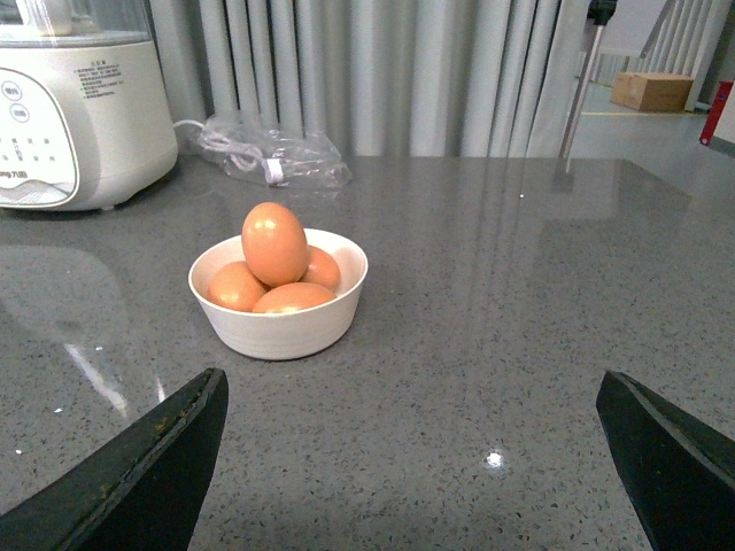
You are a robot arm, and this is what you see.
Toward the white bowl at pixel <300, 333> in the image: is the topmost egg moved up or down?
down
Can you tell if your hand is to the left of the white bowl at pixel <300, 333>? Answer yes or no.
no
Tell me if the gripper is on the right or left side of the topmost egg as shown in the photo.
right
